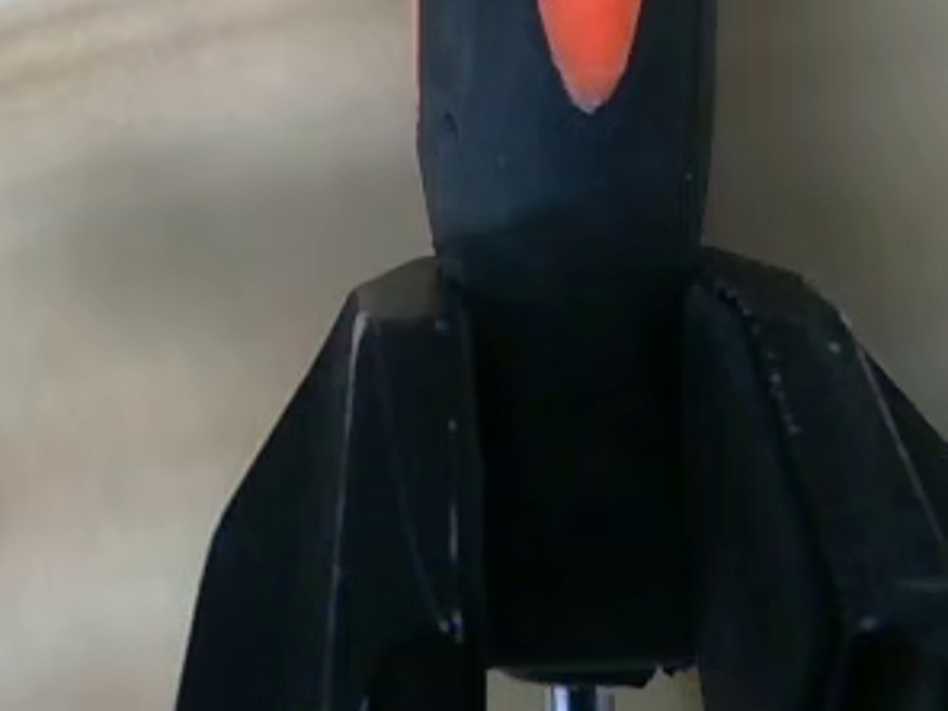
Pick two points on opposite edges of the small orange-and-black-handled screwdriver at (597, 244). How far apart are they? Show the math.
Actual size ≈ 1.8 cm
Endpoints: (437, 248), (696, 243)
Size in the image = √((696 - 437)² + (248 - 243)²) = 259 px
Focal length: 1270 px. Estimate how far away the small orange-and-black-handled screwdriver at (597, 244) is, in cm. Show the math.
Depth = focal length · actual size / size in the image = 1270 · 1.8 / 259 = 8.8 cm
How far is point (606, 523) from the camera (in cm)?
8.6
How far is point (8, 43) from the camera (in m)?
0.137
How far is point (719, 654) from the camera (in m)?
0.079
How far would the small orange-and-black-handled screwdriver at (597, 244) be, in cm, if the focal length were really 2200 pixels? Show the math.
Depth = focal length · actual size / size in the image = 2200 · 1.8 / 259 = 15.3 cm
